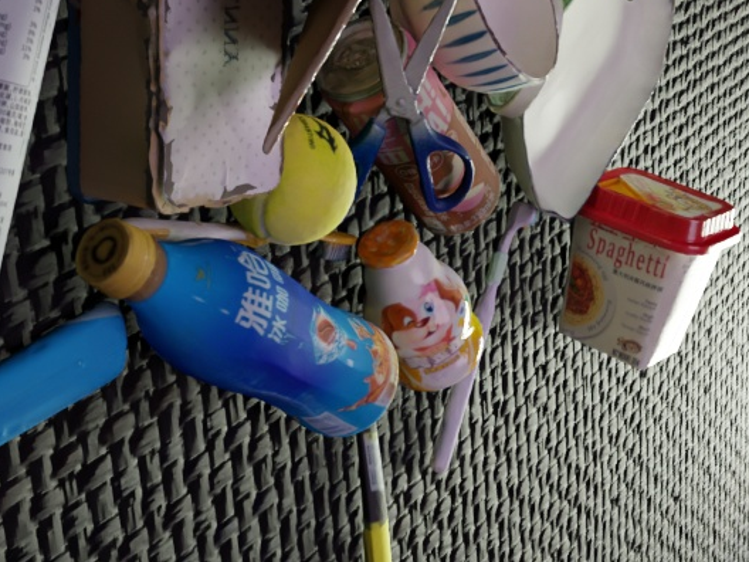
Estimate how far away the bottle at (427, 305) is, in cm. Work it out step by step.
Endpoints: (372, 228), (462, 380)
Actual size ≈ 10.3 cm
Apparent size = sqrt((462 - 372)^2 + (380 - 228)^2) = 177 px
Focal length ≈ 1300 px
Distance from the camera = focal length * actual size / apparent size = 1300 * 10.3 / 177 = 75.6 cm
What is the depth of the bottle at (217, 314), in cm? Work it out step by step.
Endpoints: (79, 239), (394, 398)
Actual size ≈ 16.9 cm
Apparent size = sqrt((394 - 79)^2 + (398 - 239)^2) = 353 px
Distance from the camera = focal length * actual size / apparent size = 1300 * 16.9 / 353 = 62.2 cm
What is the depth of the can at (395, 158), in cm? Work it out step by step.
Endpoints: (338, 40), (489, 218)
Actual size ≈ 13.2 cm
Apparent size = sqrt((489 - 338)^2 + (218 - 40)^2) = 233 px
Distance from the camera = focal length * actual size / apparent size = 1300 * 13.2 / 233 = 73.6 cm
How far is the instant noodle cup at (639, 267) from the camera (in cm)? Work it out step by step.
Endpoints: (677, 183), (600, 350)
Actual size ≈ 14.0 cm
Apparent size = sqrt((677 - 600)^2 + (350 - 183)^2) = 184 px
Distance from the camera = focal length * actual size / apparent size = 1300 * 14.0 / 184 = 98.9 cm
